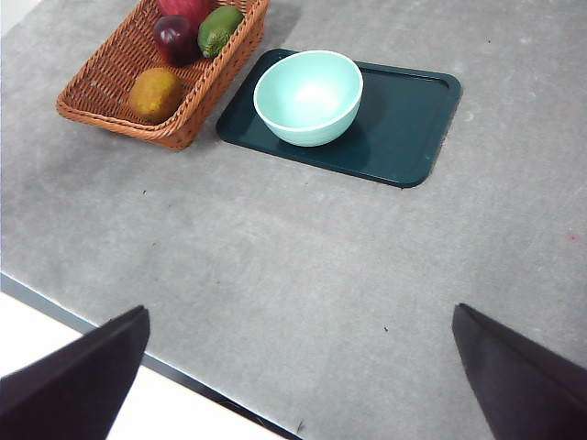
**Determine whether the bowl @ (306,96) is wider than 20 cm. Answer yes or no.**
No

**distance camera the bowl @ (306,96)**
The depth is 49.6 cm.

